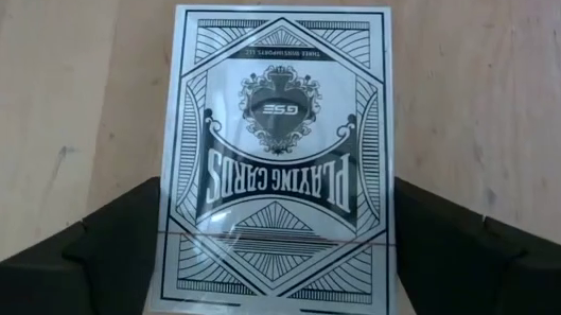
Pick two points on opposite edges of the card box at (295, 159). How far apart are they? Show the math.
Actual size ≈ 6.5 cm
Endpoints: (163, 159), (391, 159)
Apparent size = 391 − 163 = 228 px
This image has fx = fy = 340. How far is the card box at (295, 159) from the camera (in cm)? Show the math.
Distance from the camera = focal length × actual size ÷ apparent size = 340 × 6.5 ÷ 228 = 9.7 cm
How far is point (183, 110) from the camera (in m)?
0.104
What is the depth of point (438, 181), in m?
0.108
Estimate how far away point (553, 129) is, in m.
0.108
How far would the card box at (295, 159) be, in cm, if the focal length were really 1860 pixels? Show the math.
Distance from the camera = focal length × actual size ÷ apparent size = 1860 × 6.5 ÷ 228 = 53.0 cm
